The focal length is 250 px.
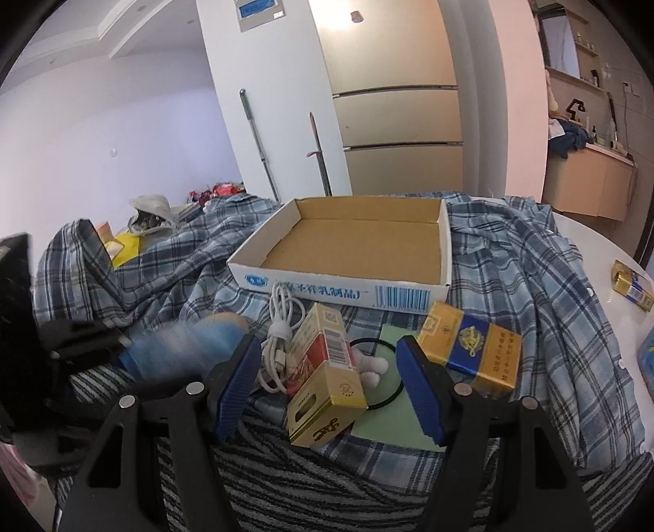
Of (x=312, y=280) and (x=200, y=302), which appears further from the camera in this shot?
(x=200, y=302)

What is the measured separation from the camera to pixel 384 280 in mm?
211

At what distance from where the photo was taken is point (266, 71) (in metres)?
1.211

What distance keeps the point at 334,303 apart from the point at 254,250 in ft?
0.457

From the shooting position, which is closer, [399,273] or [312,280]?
[312,280]

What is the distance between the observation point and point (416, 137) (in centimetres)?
88.5

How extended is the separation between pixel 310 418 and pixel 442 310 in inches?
5.04

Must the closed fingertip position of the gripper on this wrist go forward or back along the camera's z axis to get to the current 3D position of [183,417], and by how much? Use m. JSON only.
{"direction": "back", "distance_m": 0.070}

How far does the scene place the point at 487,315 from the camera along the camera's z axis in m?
0.203

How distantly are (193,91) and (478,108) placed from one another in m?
3.253

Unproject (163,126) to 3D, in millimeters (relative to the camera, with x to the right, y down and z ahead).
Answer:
(-1900, -1714, 2111)

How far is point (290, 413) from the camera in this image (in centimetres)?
13.9

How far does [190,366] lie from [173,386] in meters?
0.017

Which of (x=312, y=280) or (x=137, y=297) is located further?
(x=137, y=297)

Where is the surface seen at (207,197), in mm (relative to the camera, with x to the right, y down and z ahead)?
(-1430, -915, 2687)

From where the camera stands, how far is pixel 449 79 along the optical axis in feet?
2.218

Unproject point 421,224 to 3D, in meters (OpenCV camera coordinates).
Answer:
(0.140, -0.071, 0.346)

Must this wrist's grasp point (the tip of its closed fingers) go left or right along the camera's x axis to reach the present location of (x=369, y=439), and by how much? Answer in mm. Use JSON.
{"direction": "right", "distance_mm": 28}

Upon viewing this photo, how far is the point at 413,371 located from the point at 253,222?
43.5 centimetres

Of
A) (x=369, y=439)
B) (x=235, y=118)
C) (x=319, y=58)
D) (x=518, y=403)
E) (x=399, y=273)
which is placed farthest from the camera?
(x=235, y=118)

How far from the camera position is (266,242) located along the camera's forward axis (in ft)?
1.145

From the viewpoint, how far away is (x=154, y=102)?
187.9 cm

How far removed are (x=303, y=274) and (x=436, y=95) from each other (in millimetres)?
979

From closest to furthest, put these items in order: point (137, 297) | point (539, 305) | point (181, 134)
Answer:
1. point (539, 305)
2. point (137, 297)
3. point (181, 134)

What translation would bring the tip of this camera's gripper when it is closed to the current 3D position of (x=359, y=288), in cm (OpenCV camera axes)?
(2.9, -2.3, 9.8)

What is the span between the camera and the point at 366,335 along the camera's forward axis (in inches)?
8.62

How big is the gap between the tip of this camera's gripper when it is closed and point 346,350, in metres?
0.030
